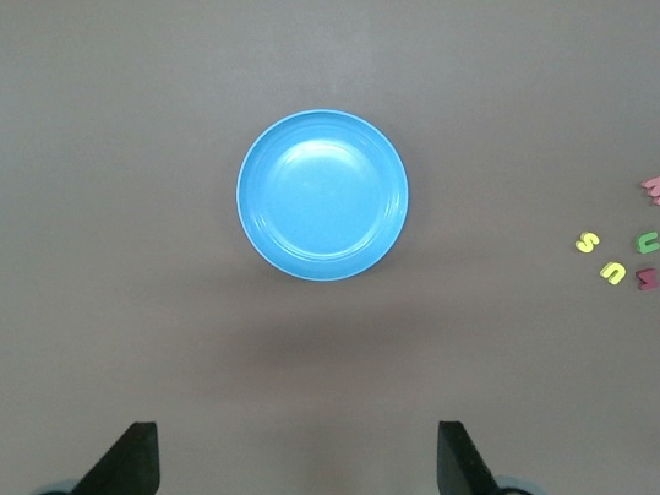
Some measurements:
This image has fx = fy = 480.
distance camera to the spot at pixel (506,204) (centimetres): 57.3
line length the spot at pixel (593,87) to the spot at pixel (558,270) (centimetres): 21.8
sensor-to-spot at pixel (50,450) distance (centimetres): 63.6
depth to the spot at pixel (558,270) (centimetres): 58.9
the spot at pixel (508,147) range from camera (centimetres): 56.0
